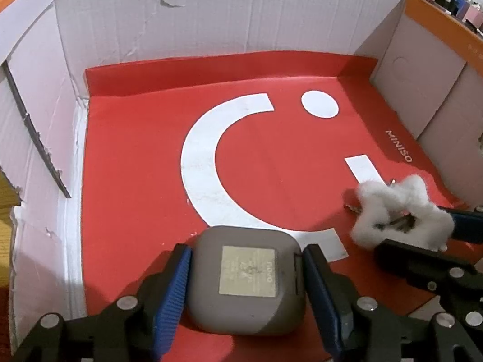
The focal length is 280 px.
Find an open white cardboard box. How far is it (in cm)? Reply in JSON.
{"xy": [247, 4], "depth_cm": 16.7}
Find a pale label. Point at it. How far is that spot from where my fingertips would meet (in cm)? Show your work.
Where the fingertips would meet: at (247, 253), depth ≈ 13.1 cm
Pale label: at (247, 277), depth ≈ 10.5 cm
Forward = object depth − fingertip depth = 10.5 − 13.1 = -2.6 cm
Right of the fingertips ≈ 0.0 cm
Down from the fingertips ≈ 0.3 cm
Total distance = √(forward² + right² + down²) = √((-2.6)² + 0.0² + 0.3²) = 2.6 cm
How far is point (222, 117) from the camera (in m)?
0.19
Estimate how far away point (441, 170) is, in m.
0.19
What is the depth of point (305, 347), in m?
0.11
